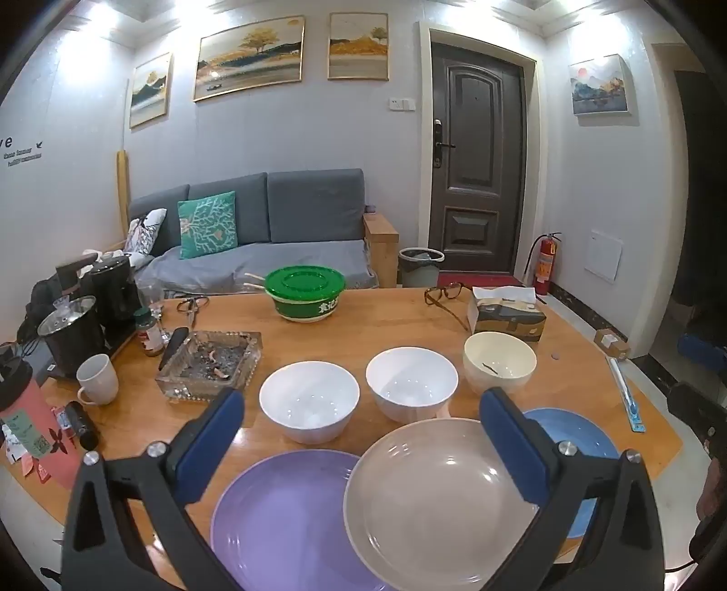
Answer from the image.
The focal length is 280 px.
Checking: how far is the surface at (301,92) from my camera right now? 138 centimetres
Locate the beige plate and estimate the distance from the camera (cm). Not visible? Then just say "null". (435,505), 22 centimetres
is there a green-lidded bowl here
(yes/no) yes
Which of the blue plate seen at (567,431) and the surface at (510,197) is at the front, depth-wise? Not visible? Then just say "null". the blue plate seen at (567,431)
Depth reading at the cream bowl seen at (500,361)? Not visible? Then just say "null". 42 centimetres
